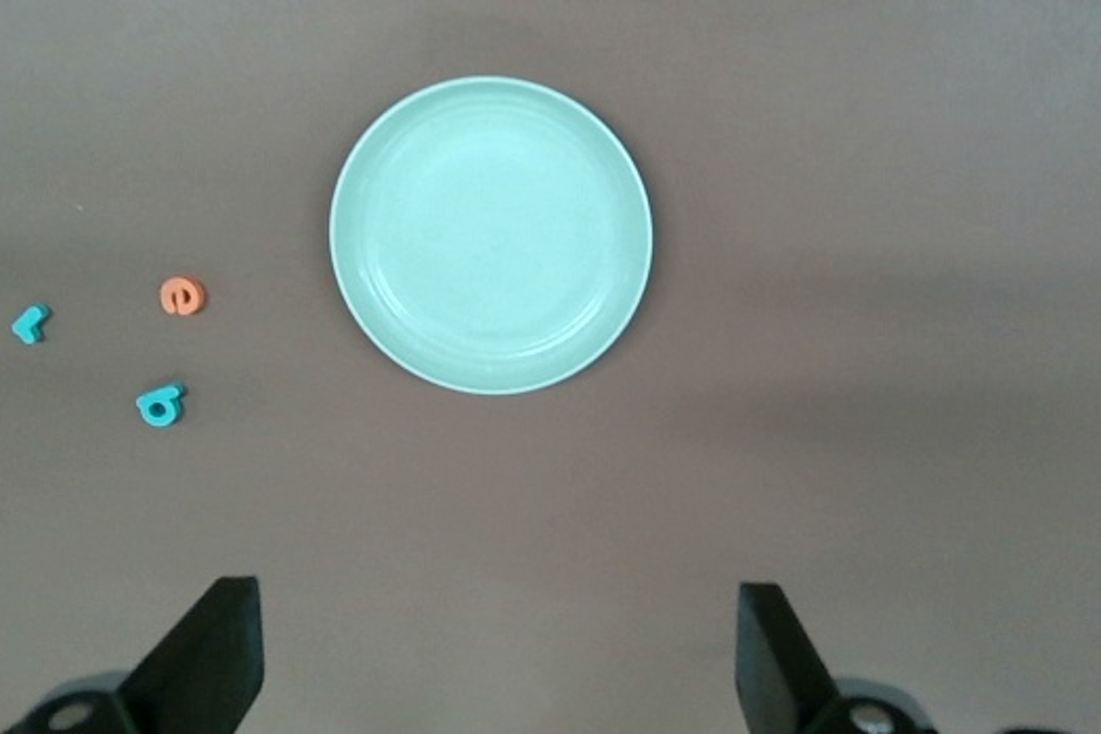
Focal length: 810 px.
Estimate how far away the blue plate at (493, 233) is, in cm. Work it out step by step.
Actual size ≈ 19.8 cm
Edges: (330, 235), (651, 235)
Apparent size = 651 - 330 = 321 px
Distance from the camera = focal length * actual size / apparent size = 810 * 19.8 / 321 = 50.0 cm
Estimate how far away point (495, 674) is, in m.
0.604
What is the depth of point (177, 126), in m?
0.511
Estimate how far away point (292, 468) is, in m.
0.568
